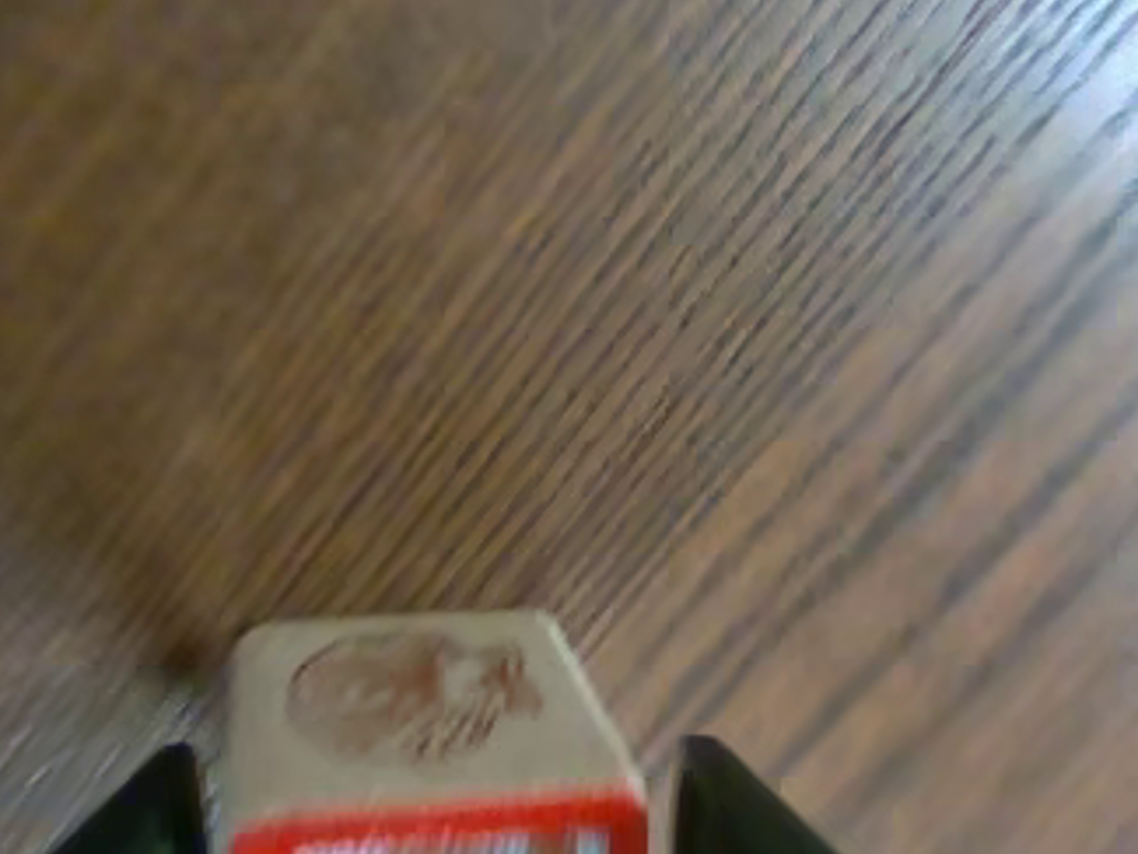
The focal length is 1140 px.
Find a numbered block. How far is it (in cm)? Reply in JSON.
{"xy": [432, 803], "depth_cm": 7.9}
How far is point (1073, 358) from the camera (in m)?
0.112
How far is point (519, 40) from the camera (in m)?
0.098
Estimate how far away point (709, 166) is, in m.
0.103
